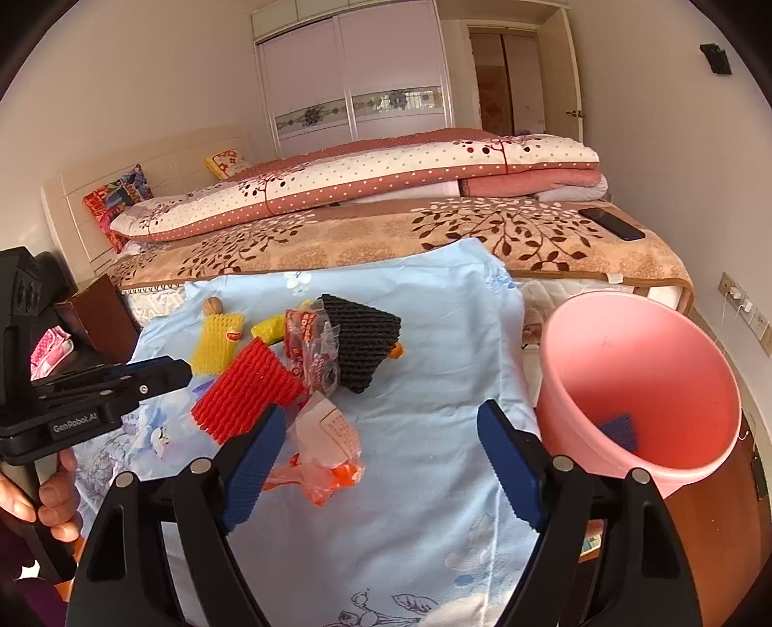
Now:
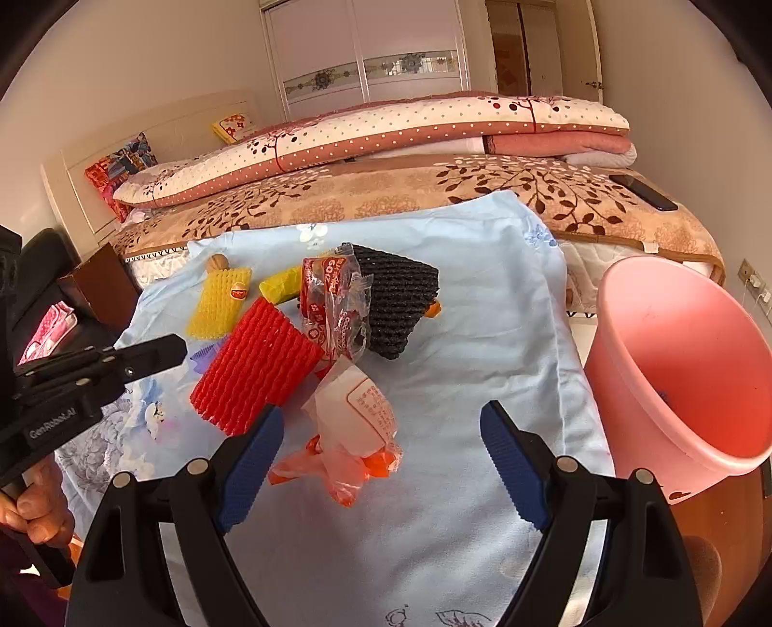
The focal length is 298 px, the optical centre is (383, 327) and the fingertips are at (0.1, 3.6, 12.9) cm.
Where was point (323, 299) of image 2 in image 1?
[301, 345]
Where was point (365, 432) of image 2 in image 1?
[334, 449]
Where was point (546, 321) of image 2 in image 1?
[494, 359]
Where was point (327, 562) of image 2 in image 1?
[305, 553]
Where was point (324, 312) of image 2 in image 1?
[302, 355]
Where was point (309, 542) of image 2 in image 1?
[290, 538]
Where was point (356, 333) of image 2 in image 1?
[329, 372]
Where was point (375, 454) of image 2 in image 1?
[340, 465]
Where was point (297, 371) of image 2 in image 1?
[282, 401]
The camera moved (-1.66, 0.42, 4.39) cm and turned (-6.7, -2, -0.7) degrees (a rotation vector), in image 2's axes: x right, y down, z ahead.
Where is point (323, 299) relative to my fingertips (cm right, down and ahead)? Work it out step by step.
Same point in image 1: (301, 345)
Lens distortion: too large to triangulate
Depth by eye ≈ 18.7 cm
Right of the camera = (x − centre x) × depth ÷ focal length = (323 − 383) × 18.7 ÷ 298 = -3.8 cm
Down from the camera = (y − centre y) × depth ÷ focal length = (299 − 327) × 18.7 ÷ 298 = -1.8 cm
From the fingertips = (right, down, depth) − fingertips = (-3.8, -1.8, 18.7) − (0.1, 3.6, 12.9) = (-3.9, -5.4, 5.8) cm
Would closing now pinch that exact spot? no
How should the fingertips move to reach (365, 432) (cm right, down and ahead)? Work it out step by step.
Same point in image 1: (334, 449)
Lens distortion: too large to triangulate
Depth by eye ≈ 13.1 cm
Right of the camera ≈ -0.8 cm
Down from the camera ≈ 4.8 cm
From the fingertips = (right, down, depth) − fingertips = (-0.8, 4.8, 13.1) − (0.1, 3.6, 12.9) = (-0.9, 1.2, 0.2) cm
Would closing now pinch that exact spot? maybe
